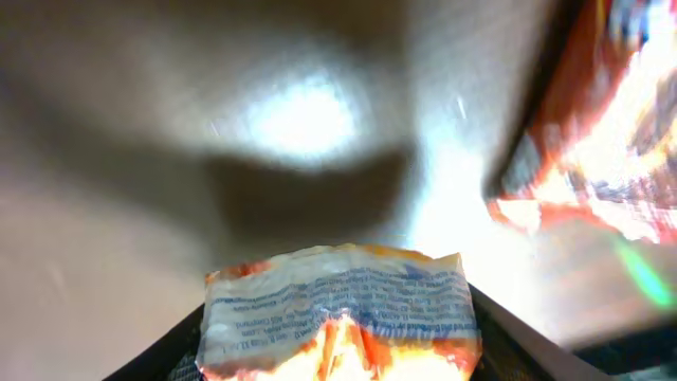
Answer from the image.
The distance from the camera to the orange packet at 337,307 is 2.5 inches.
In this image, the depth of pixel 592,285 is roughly 6.9 inches.
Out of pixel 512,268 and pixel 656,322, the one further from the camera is pixel 656,322.
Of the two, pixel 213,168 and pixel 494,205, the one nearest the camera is pixel 213,168.
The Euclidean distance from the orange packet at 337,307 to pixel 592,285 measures 6.9 inches.
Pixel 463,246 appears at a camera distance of 4.9 inches.
